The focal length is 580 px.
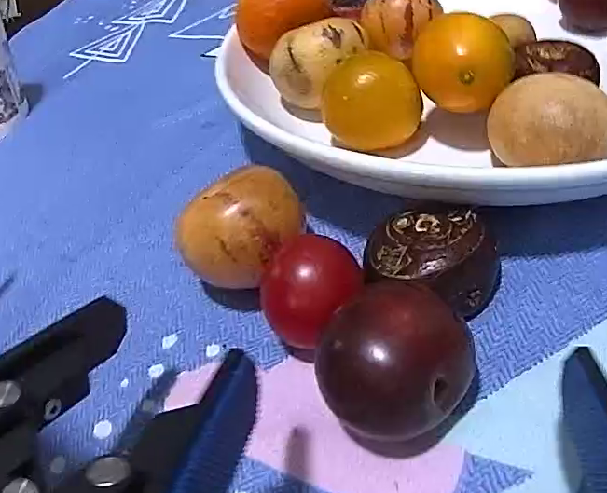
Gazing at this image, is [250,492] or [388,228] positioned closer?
[250,492]

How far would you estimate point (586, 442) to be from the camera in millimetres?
89

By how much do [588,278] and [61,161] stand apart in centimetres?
27.1

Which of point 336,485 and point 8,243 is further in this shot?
point 8,243

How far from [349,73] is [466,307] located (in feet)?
0.32

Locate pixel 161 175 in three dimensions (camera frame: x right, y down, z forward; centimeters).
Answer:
(-6.7, -3.2, 26.3)

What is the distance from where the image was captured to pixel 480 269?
163 mm

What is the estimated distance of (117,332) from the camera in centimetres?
14.9

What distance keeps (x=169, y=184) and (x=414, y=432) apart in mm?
167

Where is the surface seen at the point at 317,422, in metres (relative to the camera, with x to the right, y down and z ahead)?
(0.003, 0.050, 0.157)

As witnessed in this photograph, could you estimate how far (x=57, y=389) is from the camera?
12.4 centimetres

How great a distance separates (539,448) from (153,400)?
117mm

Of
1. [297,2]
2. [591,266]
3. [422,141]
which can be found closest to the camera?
[591,266]

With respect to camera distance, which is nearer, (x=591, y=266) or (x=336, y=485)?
(x=336, y=485)

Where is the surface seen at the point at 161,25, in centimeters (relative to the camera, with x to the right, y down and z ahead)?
(-11.5, -16.6, 41.1)

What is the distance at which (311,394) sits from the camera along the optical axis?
164 mm

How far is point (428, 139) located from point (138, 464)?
0.566 feet

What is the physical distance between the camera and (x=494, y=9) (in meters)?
0.30

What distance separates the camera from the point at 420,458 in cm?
14.2

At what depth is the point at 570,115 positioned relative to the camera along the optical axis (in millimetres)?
164

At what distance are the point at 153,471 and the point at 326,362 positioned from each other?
6.5 cm

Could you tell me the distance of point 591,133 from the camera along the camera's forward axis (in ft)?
0.53

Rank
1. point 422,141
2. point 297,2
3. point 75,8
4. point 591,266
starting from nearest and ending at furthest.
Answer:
1. point 591,266
2. point 422,141
3. point 297,2
4. point 75,8
